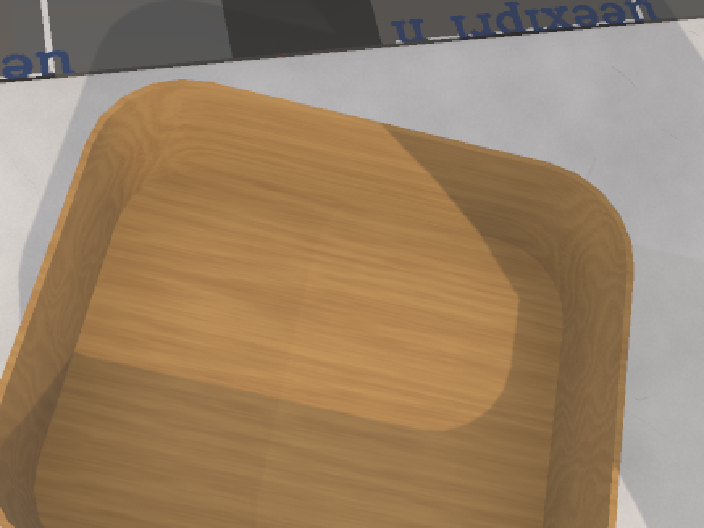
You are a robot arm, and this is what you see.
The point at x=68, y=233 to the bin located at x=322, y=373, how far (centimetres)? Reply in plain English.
Going straight from the point at x=68, y=233 to the bin located at x=322, y=373 covers 9.8 cm.
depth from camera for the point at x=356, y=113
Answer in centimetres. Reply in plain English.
The scene depth at the point at x=356, y=113 is 33.9 cm.
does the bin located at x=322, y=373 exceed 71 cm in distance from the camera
no
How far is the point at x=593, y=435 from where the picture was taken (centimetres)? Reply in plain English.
The depth of the point at x=593, y=435 is 25.5 cm.
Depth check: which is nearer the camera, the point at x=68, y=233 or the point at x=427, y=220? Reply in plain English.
Out of the point at x=68, y=233 and the point at x=427, y=220, closest to the camera is the point at x=68, y=233.
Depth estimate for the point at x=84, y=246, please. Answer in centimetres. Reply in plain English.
The scene depth at the point at x=84, y=246 is 26.9 cm.
